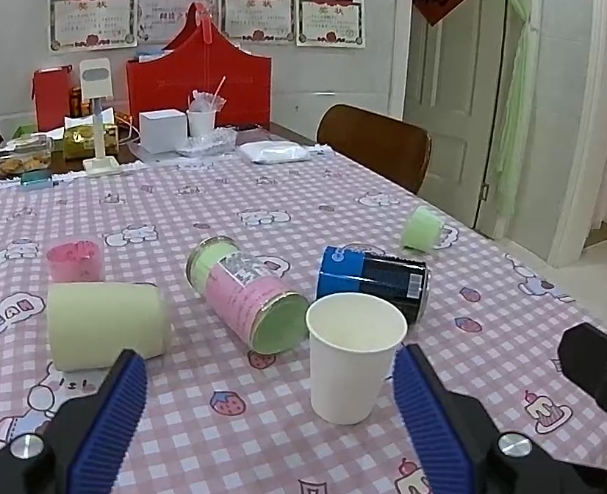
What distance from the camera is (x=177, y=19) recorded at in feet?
4.131

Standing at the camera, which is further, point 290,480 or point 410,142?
point 410,142

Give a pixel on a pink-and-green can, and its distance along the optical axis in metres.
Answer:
(246, 295), 0.396 metres

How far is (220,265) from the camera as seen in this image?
0.434m

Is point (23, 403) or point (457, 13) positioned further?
point (457, 13)

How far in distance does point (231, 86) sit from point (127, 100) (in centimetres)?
35.1

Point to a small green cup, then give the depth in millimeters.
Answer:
(422, 229), 600 millimeters

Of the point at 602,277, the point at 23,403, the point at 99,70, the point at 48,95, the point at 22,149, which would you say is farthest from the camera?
the point at 602,277

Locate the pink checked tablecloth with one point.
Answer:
(235,483)

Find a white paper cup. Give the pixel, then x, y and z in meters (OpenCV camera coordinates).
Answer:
(353, 358), at (0.034, 0.076, 0.301)

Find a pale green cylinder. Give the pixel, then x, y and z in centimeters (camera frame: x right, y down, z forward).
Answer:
(106,325), at (-16.0, 6.5, 34.3)

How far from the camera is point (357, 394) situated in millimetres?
324

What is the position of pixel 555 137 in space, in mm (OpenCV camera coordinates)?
(1338, -563, 2077)

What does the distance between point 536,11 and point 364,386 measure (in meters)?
2.354

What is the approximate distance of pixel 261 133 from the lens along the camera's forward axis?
119.4cm

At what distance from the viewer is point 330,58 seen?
1559mm

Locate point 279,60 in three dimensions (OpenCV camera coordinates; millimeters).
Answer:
(-76, -646, 1479)

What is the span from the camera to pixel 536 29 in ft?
6.354

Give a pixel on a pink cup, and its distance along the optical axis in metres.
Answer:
[75, 260], 0.411 metres

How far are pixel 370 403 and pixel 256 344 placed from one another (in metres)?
0.114

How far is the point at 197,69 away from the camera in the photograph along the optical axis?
1164 mm

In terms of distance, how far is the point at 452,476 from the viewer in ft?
0.252

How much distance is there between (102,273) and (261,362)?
0.197 meters
